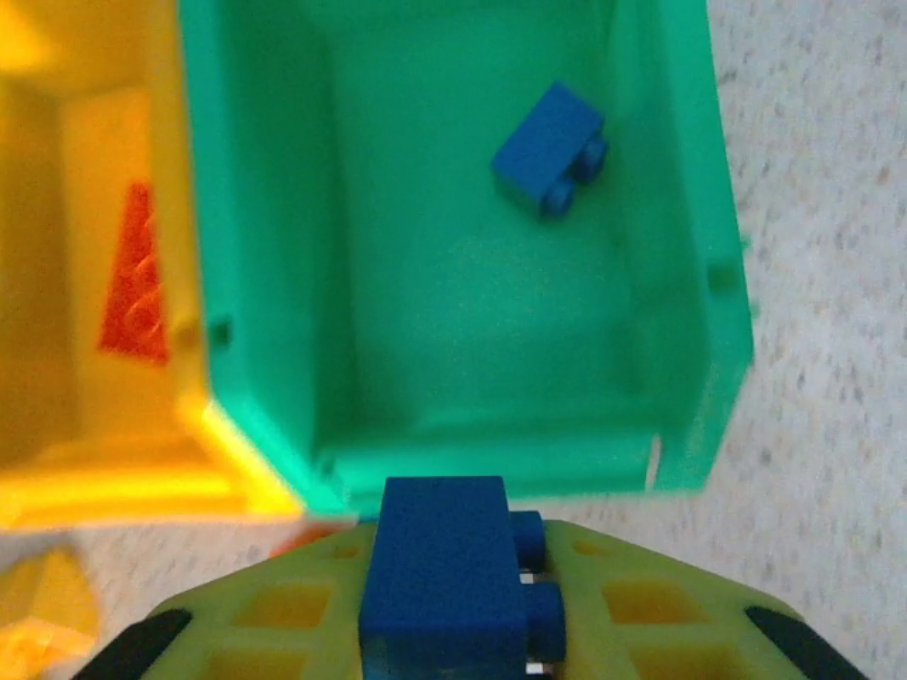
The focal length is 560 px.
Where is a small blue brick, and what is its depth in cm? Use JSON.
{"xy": [556, 149], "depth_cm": 16.2}
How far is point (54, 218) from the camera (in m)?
0.219
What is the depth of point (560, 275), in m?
0.191
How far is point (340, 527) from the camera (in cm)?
20.8
